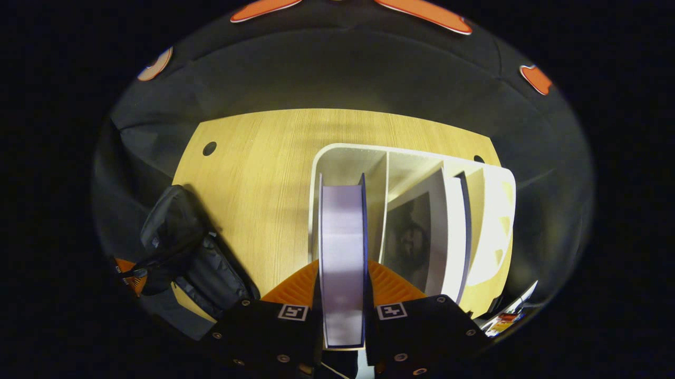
In this picture, how far from the camera is the spot at (460,199)?
~126 mm
Tell me which of the spot at (291,220) and the spot at (321,128) is more distant from the lens.
The spot at (321,128)
What's the distance to the spot at (345,284) from the camera position?
~113 mm
I want to know how far the spot at (395,190) is from the camera.
~317 mm
please estimate depth for the spot at (252,178)
~363 mm
Compute the depth of the spot at (220,248) in camera coordinates.
~287 mm
Distance between the spot at (460,199) and the spot at (345,284) please
~130 mm
